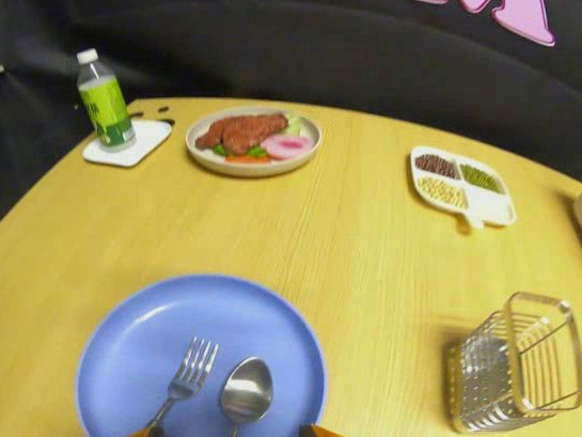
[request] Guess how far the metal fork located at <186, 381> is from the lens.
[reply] Looks like 24.0 centimetres.
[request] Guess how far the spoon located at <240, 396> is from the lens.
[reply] Looks like 22.6 centimetres.
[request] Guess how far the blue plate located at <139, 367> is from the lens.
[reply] Looks like 24.9 centimetres.
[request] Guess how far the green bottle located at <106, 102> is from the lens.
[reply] Looks like 47.9 centimetres.
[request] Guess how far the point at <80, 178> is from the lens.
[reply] Looks like 49.6 centimetres.
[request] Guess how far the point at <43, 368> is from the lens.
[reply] Looks like 24.1 centimetres.
